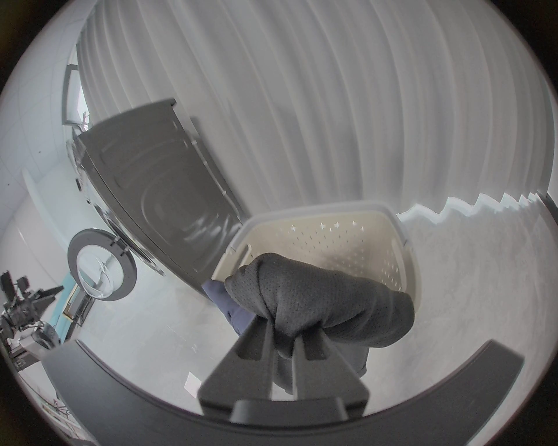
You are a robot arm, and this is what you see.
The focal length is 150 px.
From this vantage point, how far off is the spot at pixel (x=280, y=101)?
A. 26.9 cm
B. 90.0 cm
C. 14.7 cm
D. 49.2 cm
D.

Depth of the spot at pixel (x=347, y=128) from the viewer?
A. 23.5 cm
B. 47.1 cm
B.

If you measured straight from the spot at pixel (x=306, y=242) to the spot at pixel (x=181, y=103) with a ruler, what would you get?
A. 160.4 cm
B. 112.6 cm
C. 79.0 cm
C.

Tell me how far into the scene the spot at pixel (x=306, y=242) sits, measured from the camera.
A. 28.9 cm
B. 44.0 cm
B.

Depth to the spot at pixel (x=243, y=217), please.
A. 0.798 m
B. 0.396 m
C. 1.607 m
A.

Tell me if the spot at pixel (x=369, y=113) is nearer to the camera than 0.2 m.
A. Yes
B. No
B.

